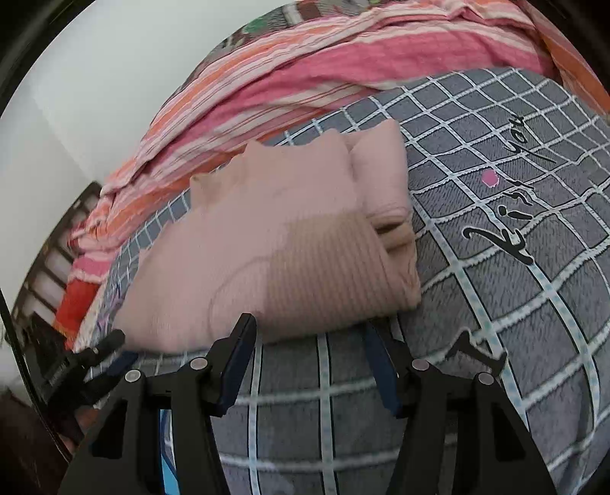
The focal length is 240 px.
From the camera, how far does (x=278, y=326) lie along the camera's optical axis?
0.402ft

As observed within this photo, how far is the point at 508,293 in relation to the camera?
0.082m

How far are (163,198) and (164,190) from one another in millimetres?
24

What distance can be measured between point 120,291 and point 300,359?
18.81 inches

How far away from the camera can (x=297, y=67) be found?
253 mm

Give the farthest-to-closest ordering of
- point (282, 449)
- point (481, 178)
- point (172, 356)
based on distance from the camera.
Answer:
point (172, 356) → point (481, 178) → point (282, 449)

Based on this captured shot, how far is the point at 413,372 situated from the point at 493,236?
9.4 cm

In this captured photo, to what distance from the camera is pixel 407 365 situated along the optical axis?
0.073 metres

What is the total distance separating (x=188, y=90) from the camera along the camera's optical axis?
0.328 meters

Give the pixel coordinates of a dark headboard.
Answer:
(50, 259)

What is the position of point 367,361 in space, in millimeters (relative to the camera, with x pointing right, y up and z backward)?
(28, -50, -105)

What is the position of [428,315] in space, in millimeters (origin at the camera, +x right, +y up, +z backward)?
(56, -26, -100)

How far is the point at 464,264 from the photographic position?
105 mm

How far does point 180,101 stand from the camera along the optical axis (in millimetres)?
334

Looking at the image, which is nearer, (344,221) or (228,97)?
(344,221)

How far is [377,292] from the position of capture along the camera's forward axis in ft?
0.342

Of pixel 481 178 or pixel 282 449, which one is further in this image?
pixel 481 178

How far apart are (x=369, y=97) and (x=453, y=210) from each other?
216mm
